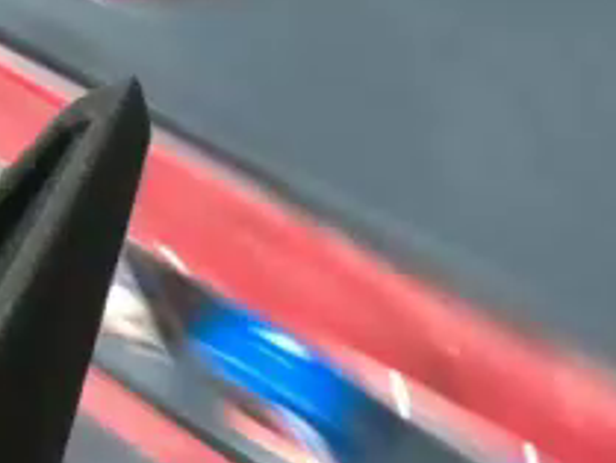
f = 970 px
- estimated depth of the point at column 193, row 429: 27 inches
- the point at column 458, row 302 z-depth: 11 inches
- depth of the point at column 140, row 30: 14 inches
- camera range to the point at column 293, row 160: 12 inches
